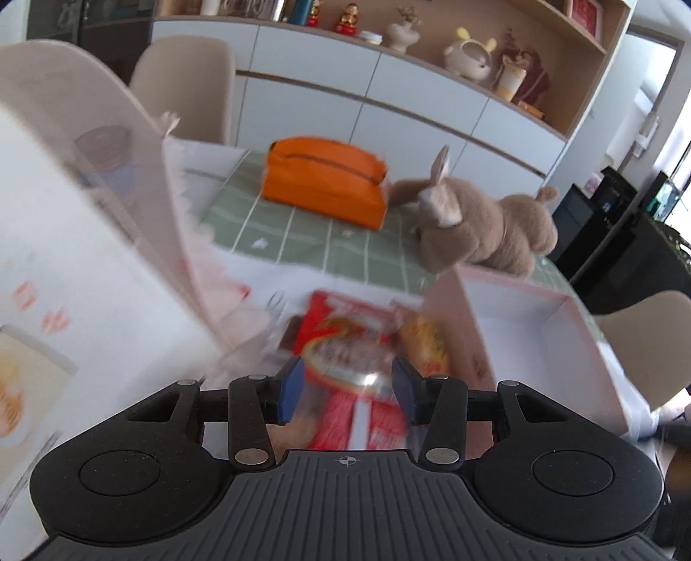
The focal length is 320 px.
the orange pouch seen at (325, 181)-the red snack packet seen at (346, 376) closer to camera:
red snack packet
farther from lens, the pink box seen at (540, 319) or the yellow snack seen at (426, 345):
pink box
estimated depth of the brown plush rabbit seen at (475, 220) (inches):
14
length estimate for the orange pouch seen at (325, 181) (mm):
146
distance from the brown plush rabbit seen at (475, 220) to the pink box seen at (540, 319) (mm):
161
